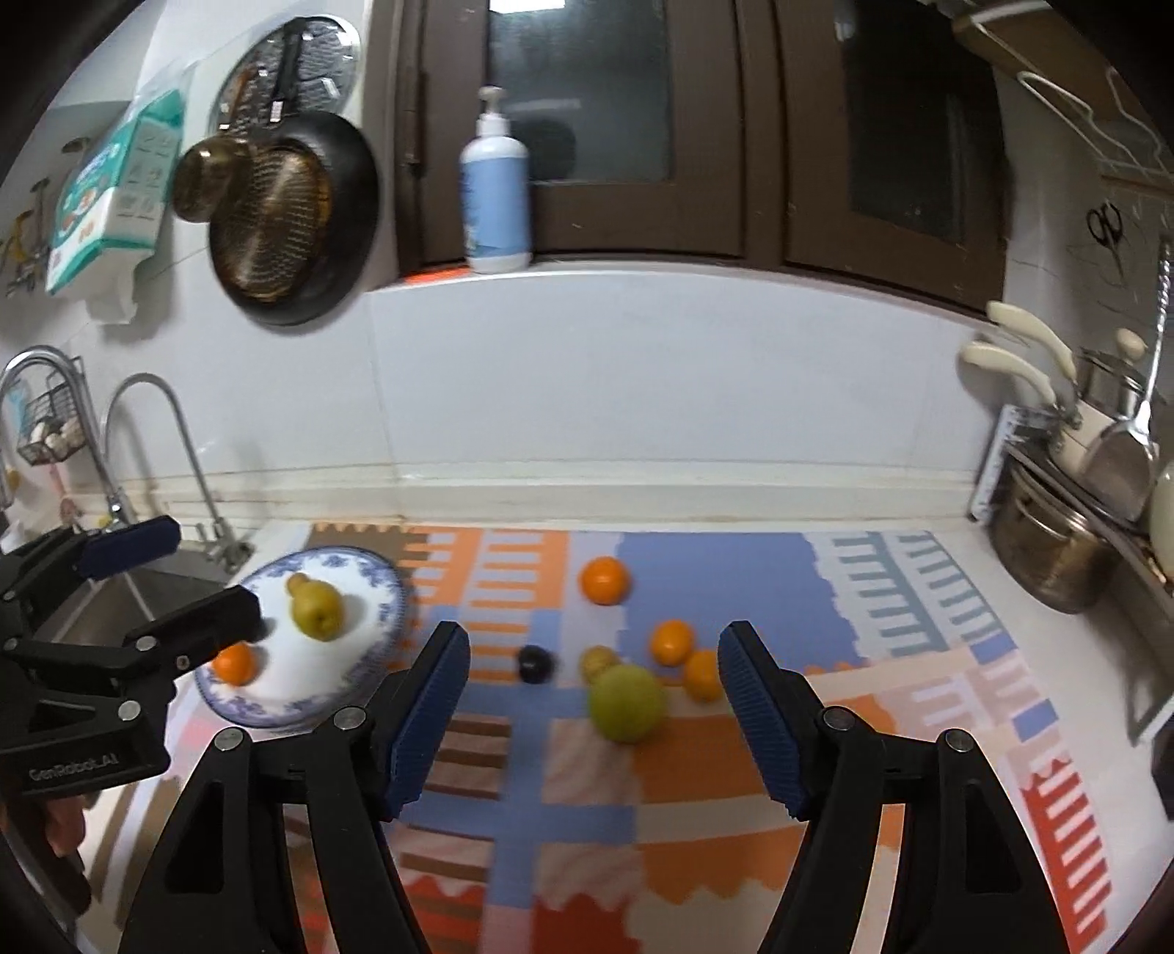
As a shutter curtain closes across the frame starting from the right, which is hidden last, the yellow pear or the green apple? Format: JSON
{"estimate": "the yellow pear"}
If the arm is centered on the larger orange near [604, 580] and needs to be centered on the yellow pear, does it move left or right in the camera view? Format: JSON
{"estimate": "left"}
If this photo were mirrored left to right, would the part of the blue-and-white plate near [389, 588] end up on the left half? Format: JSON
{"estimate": "no"}
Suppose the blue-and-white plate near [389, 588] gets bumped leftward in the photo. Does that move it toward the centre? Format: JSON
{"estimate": "no"}
